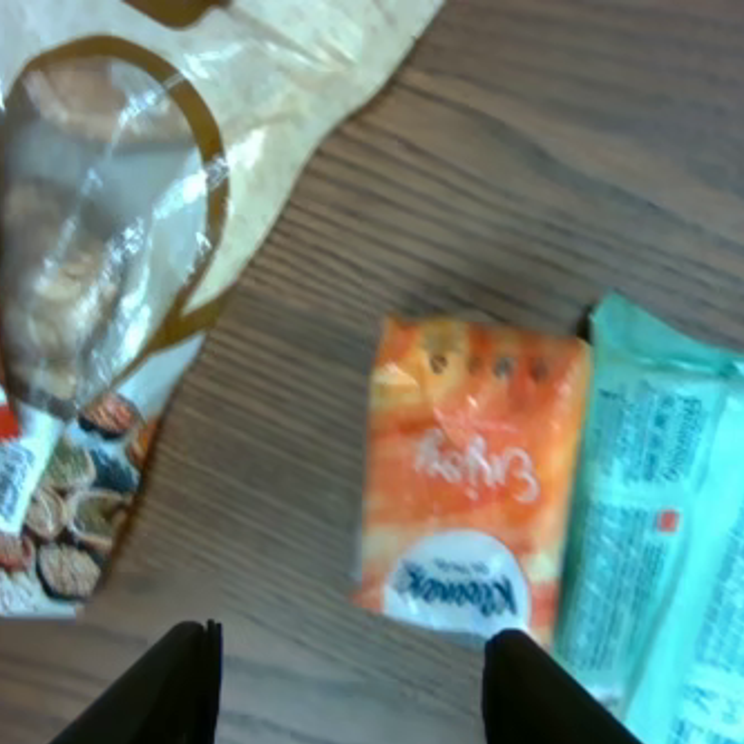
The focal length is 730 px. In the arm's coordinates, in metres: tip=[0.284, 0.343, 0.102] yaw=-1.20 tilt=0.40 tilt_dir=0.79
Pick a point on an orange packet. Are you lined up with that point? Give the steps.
Orange packet: at (479, 383)
Where the gripper would land: (415, 523)
Error right in the picture ~ 0.014 m
Error up in the picture ~ 0.034 m
Picture right, in the arm's axes = (cos(yaw), sin(yaw)) = (cos(-1.20), sin(-1.20)) = (0.362, -0.932)
Picture up, in the arm's axes = (-sin(yaw), cos(yaw)) = (0.932, 0.362)
Move = error right * picture right + error up * picture up = 0.014 * (0.362, -0.932) + 0.034 * (0.932, 0.362) = (0.037, -0.001) m
Target = tip + move = (0.284, 0.343) + (0.037, -0.001) = (0.321, 0.342) m
Length of the move = sqrt(0.037**2 + (-0.001)**2) = 0.037 m
Lined up (within 0.02 m)? 0.037 >= 0.02, so no
